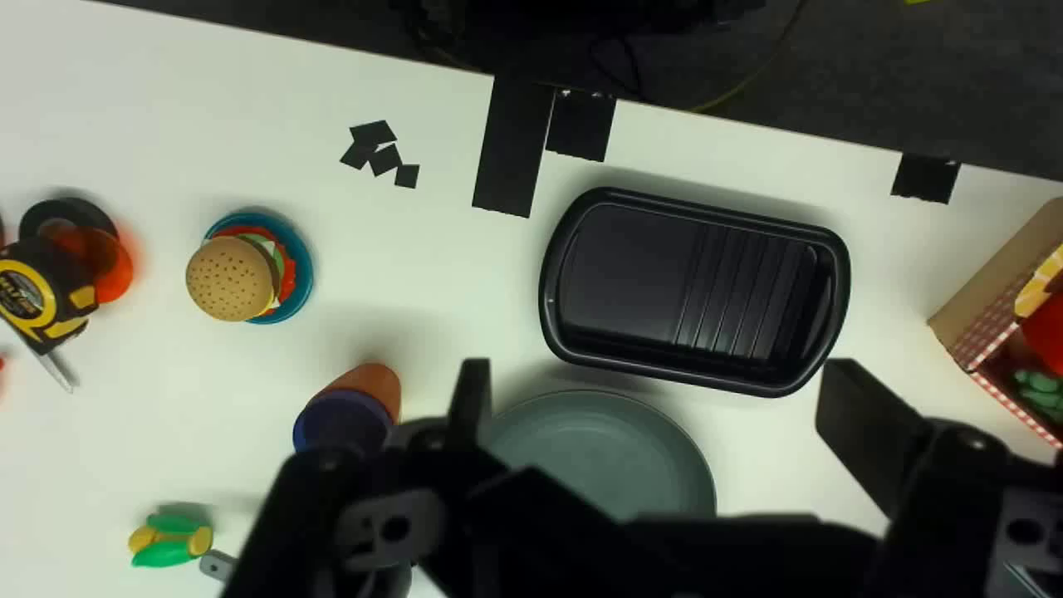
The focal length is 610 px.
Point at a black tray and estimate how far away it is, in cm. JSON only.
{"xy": [695, 291], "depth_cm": 53.2}
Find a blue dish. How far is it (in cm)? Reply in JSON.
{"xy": [245, 218], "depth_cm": 51.0}
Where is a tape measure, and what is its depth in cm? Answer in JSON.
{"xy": [50, 304], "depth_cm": 47.4}
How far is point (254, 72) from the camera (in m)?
0.483
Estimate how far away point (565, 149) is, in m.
0.500
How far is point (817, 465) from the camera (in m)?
0.583
